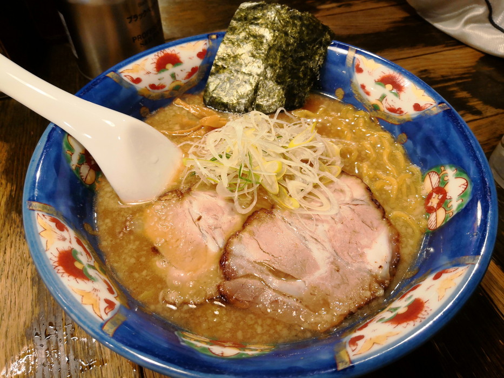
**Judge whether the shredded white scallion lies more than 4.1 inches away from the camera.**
Yes

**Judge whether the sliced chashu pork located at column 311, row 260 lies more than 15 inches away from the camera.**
No

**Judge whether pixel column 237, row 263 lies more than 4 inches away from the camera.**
Yes

